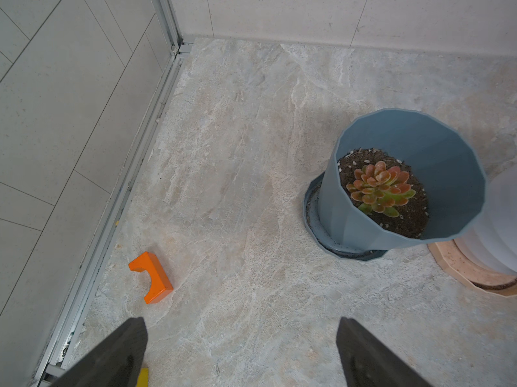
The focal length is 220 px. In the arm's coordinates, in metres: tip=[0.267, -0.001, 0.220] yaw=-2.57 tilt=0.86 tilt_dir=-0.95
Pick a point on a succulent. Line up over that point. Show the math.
Succulent: at (380, 191)
Spot straight below the gripper: (251, 306)
Error right in the picture: about 0.146 m
Error up in the picture: about 0.111 m
Picture right, in the arm's axes = (cos(yaw), sin(yaw)) = (cos(-2.57), sin(-2.57)) = (-0.841, -0.541)
Picture up, in the arm's axes = (-sin(yaw), cos(yaw)) = (0.541, -0.841)
Move = error right * picture right + error up * picture up = 0.146 * (-0.841, -0.541) + 0.111 * (0.541, -0.841) = (-0.063, -0.172) m
Goal = tip + move = (0.267, -0.001) + (-0.063, -0.172) = (0.204, -0.173) m
Length of the move = sqrt((-0.063)^2 + (-0.172)^2) = 0.183 m
Lined up to begin with (within 0.02 m)? 0.183 >= 0.02, so no
